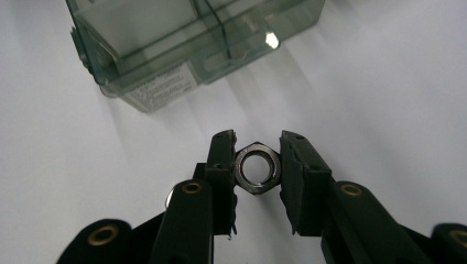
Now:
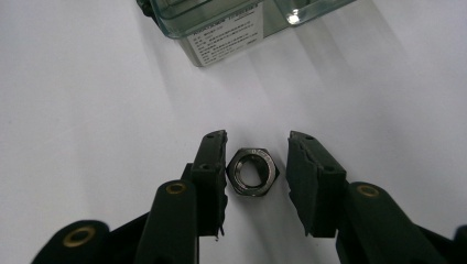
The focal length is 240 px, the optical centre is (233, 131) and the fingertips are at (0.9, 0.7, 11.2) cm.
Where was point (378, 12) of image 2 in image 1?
[292, 59]
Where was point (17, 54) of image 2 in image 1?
out of view
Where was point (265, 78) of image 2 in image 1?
[201, 119]
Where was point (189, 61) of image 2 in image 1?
[135, 109]
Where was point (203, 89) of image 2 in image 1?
[149, 131]
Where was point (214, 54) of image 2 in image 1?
[154, 102]
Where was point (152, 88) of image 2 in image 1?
[105, 133]
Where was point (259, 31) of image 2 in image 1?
[191, 80]
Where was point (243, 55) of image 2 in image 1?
[183, 100]
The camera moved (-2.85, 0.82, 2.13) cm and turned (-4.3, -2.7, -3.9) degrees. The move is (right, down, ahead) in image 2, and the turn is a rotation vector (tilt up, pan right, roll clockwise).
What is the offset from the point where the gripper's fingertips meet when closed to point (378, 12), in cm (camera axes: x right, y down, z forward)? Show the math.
In image 1: (292, 59)
Lens distortion: small
With the camera's turn undone = (292, 59) rotated by (4.3, 2.7, 3.9) degrees = (311, 43)
Shift in x = 311 - 378 = -67 px
Pixels from centre = 311 - 233 = 78 px
Depth = (focal length * move right - pixels from centre * move ahead) / shift = (240 * (-2.85) - 78 * 2.13) / (-67) = (-684 - 166.14) / (-67) = -850.14 / (-67) = 12.7 cm
Right of the camera: about 7.8 cm
Down from the camera: about -6.4 cm
Offset = (right, down, depth) - fingertips = (7.8, -6.4, 12.7) - (0.9, 0.7, 11.2) = (6.9, -7.1, 1.5) cm
If I closed now, would that point be between the fingertips? no
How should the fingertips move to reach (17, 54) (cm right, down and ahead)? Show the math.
In image 1: out of view, so can't triangulate
Depth by eye: about 15.6 cm
Right of the camera: about -14.2 cm
Down from the camera: about -5.1 cm
Offset = (right, down, depth) - fingertips = (-14.2, -5.1, 15.6) - (0.9, 0.7, 11.2) = (-15.1, -5.8, 4.4) cm
If I closed now, would that point be between the fingertips? no
